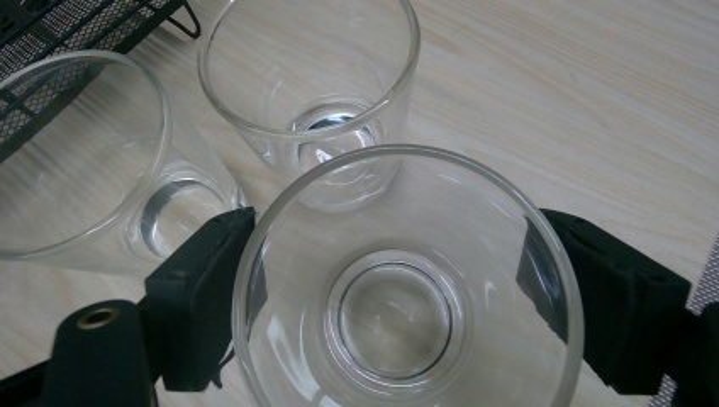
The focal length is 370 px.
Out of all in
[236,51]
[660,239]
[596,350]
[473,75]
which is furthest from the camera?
[473,75]

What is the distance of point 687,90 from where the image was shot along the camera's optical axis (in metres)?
0.198

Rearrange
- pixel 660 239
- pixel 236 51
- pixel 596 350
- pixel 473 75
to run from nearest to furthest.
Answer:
pixel 596 350, pixel 236 51, pixel 660 239, pixel 473 75

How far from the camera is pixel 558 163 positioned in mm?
189

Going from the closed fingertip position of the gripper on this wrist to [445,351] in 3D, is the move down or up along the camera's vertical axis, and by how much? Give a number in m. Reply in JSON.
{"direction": "down", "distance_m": 0.051}

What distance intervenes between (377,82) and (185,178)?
0.099m

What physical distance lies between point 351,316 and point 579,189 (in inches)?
5.07

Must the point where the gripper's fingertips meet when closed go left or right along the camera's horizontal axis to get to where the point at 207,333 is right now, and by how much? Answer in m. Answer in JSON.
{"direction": "left", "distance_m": 0.036}

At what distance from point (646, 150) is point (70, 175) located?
31.5 cm

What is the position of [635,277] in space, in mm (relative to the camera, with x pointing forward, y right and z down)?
(65, 50, 13)

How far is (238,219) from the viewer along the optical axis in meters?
0.079

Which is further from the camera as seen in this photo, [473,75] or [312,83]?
[473,75]

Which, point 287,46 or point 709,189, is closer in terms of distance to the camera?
point 287,46

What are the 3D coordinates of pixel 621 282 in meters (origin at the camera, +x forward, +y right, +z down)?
(0.066, 0.048, 0.014)

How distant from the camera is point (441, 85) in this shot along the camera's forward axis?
0.211 meters

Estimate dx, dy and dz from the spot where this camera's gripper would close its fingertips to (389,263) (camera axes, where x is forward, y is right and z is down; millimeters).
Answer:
(47, 4, 18)

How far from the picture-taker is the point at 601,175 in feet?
0.606

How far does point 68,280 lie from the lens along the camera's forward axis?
18.7cm

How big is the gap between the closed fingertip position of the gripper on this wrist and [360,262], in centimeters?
5.0

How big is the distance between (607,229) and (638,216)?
0.017m

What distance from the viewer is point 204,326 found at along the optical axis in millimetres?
64

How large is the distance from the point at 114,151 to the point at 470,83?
0.209 meters

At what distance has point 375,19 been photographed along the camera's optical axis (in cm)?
13.9

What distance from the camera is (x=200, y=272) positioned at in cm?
6.4

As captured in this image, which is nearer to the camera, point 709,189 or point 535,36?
point 709,189

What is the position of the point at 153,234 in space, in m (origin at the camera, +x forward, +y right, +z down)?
(0.170, -0.095, 0.014)

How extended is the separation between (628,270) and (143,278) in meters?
0.197
